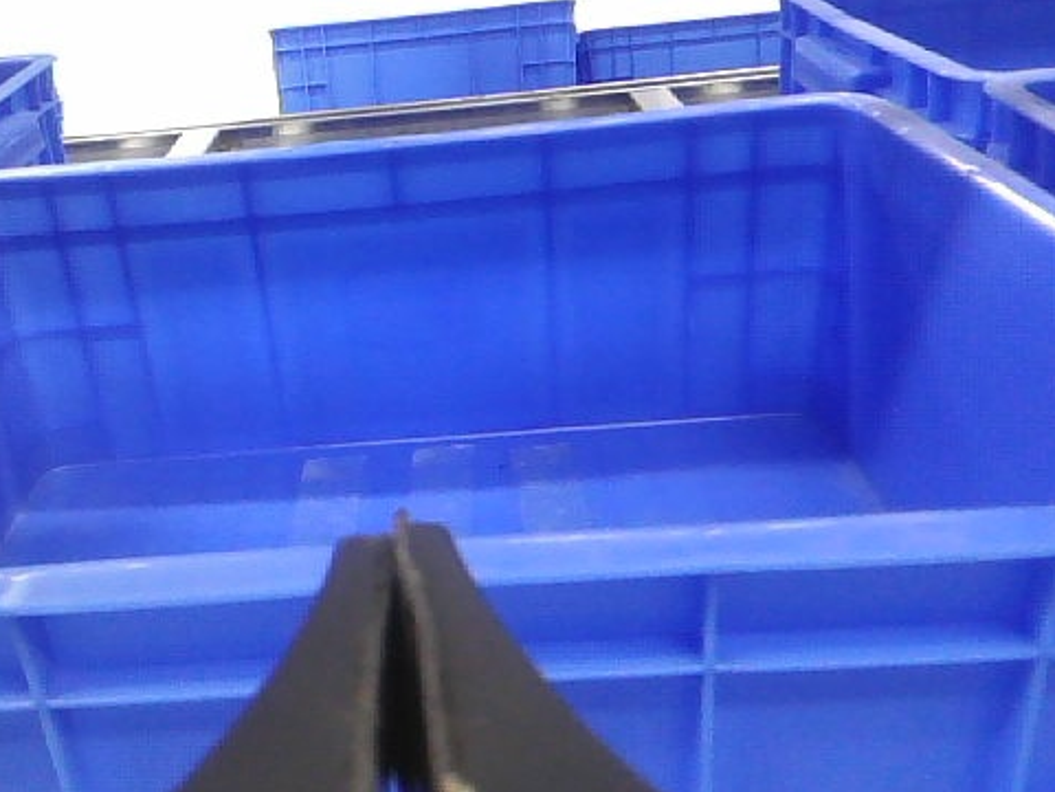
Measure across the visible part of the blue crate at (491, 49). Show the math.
True size ≈ 41.5 cm
Edges: (278, 72), (575, 41)
Size in pixels = √((575 - 278)² + (72 - 41)²) = 299 px
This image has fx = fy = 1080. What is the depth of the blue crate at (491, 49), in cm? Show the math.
Depth = focal length · true size / size in pixels = 1080 · 41.5 / 299 = 149.9 cm
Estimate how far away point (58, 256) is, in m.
0.522
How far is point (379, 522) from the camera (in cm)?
50.0
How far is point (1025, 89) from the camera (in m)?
0.475
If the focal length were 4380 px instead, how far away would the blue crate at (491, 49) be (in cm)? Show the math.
Depth = focal length · true size / size in pixels = 4380 · 41.5 / 299 = 607.9 cm
